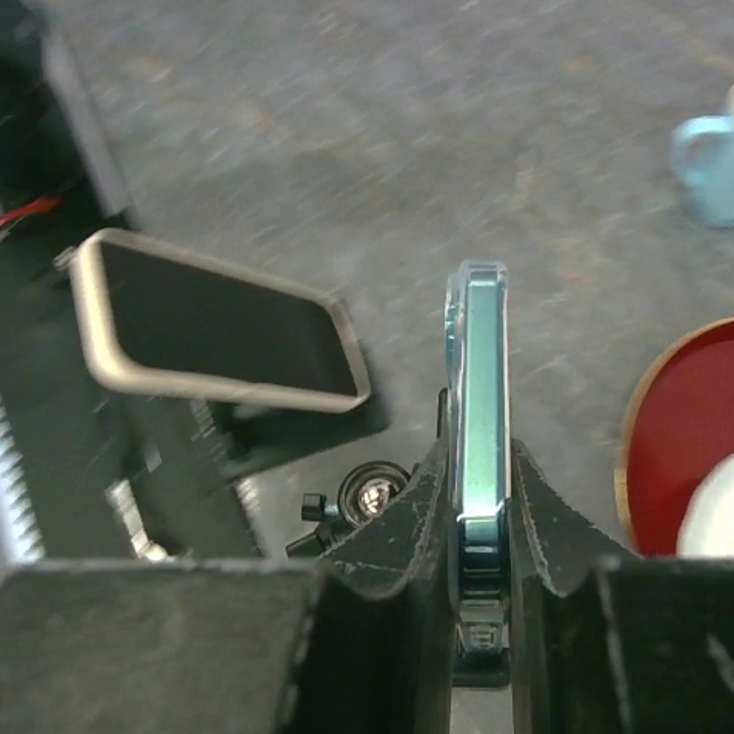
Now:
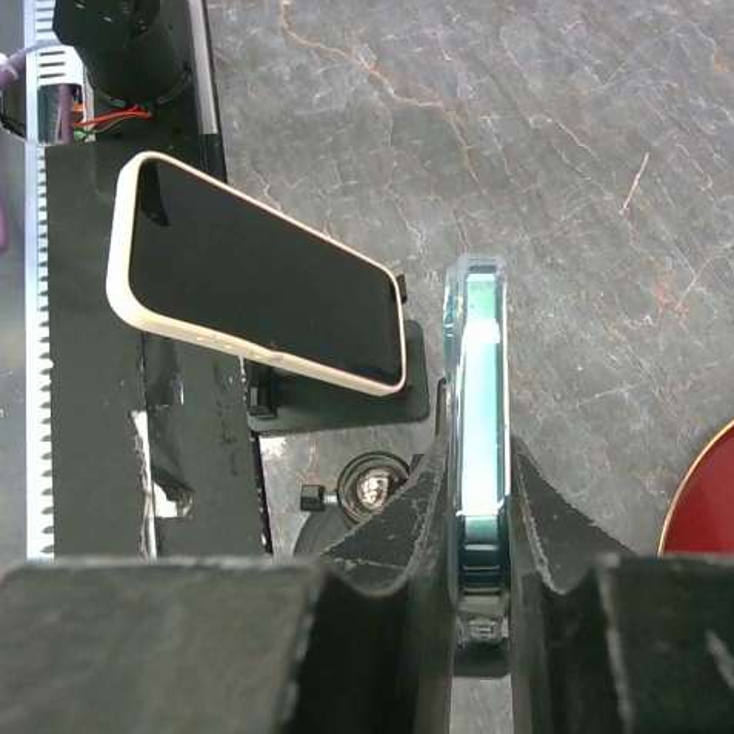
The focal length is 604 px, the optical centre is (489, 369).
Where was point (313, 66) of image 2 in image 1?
[203, 130]
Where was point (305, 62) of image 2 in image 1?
[195, 127]
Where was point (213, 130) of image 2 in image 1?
[121, 207]
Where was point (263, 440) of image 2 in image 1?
[244, 482]
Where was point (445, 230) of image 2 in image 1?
[365, 254]
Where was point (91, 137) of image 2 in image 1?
[5, 233]
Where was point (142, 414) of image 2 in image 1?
[122, 484]
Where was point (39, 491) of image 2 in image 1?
hidden
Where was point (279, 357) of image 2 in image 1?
[252, 393]
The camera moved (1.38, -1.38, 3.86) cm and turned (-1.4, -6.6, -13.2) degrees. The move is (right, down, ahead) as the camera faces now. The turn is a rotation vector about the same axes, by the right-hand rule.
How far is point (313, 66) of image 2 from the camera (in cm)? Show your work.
Same point in image 1: (203, 130)
Lens distortion: small
With the camera's turn undone = (203, 130) rotated by (1.4, 6.6, 13.2) degrees = (342, 73)
Shift in x = 342 - 313 = 29 px
Pixels from centre = 342 - 489 = -147 px
Depth = (focal length * move right - pixels from centre * move ahead) / shift = (604 * 1.38 - (-147) * 3.86) / 29 = (833.52 - (-567.42)) / 29 = 1400.94 / 29 = 48.3 cm
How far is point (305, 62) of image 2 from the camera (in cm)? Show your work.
Same point in image 1: (195, 127)
Lens distortion: small
With the camera's turn undone = (195, 127) rotated by (1.4, 6.6, 13.2) degrees = (335, 69)
Shift in x = 335 - 305 = 30 px
Pixels from centre = 335 - 489 = -154 px
Depth = (focal length * move right - pixels from centre * move ahead) / shift = (604 * 1.38 - (-154) * 3.86) / 30 = (833.52 - (-594.44)) / 30 = 1427.96 / 30 = 47.6 cm
